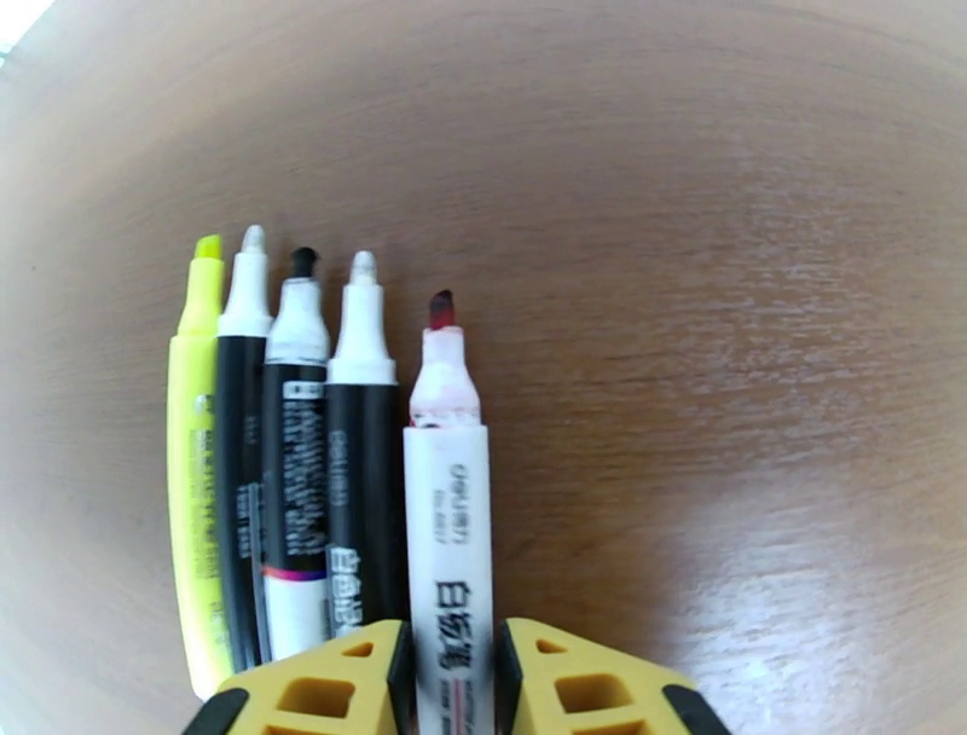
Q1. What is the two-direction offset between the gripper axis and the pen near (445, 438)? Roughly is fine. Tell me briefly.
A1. Shift 5 millimetres to the left and 37 millimetres up.

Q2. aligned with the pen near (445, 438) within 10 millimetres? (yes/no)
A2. No

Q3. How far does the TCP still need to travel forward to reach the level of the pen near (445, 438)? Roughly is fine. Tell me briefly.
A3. About 14 millimetres, forward only.

